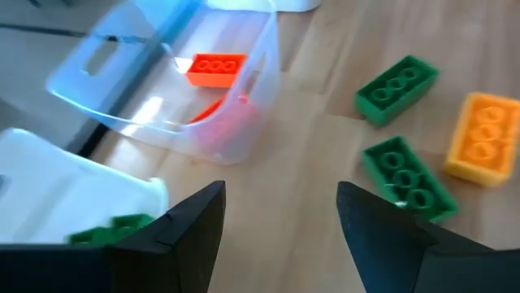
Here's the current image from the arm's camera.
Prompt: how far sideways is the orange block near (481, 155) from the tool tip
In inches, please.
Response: It's 5.5 inches to the right.

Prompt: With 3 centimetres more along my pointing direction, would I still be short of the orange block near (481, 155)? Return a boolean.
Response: true

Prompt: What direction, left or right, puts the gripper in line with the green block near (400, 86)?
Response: The green block near (400, 86)? right.

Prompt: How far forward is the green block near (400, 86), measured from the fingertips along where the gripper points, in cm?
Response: Something like 13.4 centimetres.

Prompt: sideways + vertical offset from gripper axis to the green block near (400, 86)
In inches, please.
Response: Move the gripper 4.3 inches to the right and 1.1 inches up.

